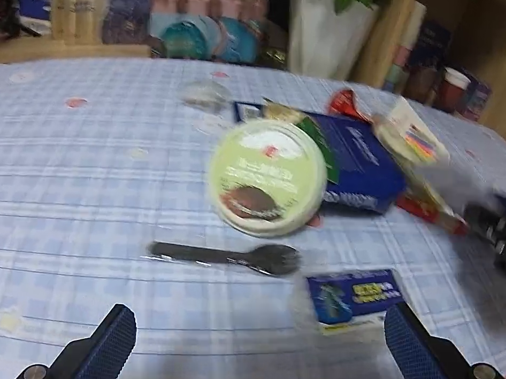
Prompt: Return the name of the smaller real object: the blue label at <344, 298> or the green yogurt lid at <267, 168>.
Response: the blue label

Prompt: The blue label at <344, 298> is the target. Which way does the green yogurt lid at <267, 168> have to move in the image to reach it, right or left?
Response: right

